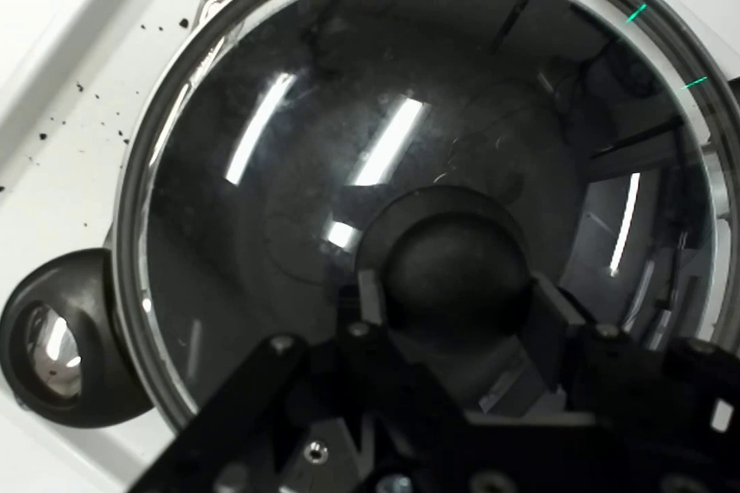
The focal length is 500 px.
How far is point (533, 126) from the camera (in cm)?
20.7
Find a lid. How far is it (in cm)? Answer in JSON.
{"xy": [517, 124], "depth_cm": 20.7}
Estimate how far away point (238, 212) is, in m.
0.21
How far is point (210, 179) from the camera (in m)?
0.21
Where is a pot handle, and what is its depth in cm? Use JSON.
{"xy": [67, 367], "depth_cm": 23.9}
